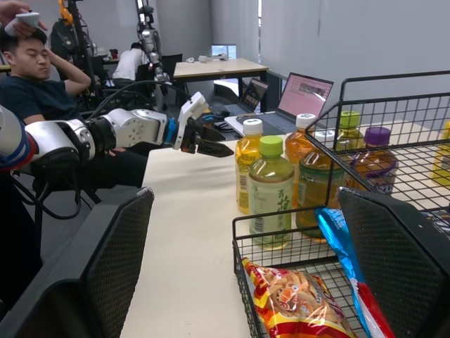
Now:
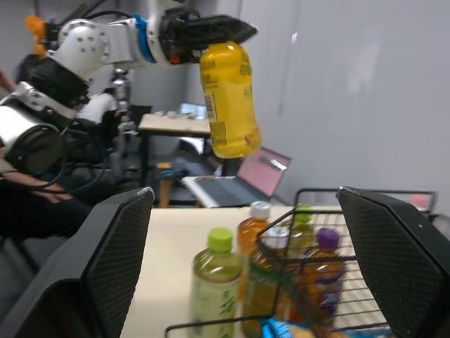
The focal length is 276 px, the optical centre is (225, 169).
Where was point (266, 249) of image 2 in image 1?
[317, 141]
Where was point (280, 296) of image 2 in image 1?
[332, 192]
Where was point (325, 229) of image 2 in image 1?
[372, 128]
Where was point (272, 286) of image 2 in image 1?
[323, 184]
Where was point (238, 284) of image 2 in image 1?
[291, 186]
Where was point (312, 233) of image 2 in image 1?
[360, 134]
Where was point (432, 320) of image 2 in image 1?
on the gripper
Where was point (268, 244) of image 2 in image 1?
[317, 141]
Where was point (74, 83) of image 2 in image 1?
moved
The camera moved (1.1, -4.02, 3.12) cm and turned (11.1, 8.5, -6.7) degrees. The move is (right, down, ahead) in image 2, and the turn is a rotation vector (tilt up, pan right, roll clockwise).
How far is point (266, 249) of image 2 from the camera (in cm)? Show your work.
Same point in image 1: (317, 141)
Lens distortion: small
Corrected for the turn = (317, 141) rotated by (-11.1, -8.5, 6.7) degrees = (273, 203)
Shift in y = 203 - 249 = -46 px
Pixels from centre = 203 - 169 = 34 px
Depth = (focal length × move down - pixels from centre × move ahead) / shift = (276 × (-4.02) - 34 × 3.12) / (-46) = (-1109.52 - 106.08) / (-46) = -1215.6 / (-46) = 26.4 cm
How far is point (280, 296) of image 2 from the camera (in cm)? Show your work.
Same point in image 1: (332, 192)
Lens distortion: small
Corrected for the turn = (332, 192) rotated by (-11.1, -8.5, 6.7) degrees = (284, 255)
Shift in y = 255 - 296 = -41 px
Pixels from centre = 255 - 169 = 86 px
Depth = (focal length × move down - pixels from centre × move ahead) / shift = (276 × (-4.02) - 86 × 3.12) / (-41) = (-1109.52 - 268.32) / (-41) = -1377.84 / (-41) = 33.6 cm
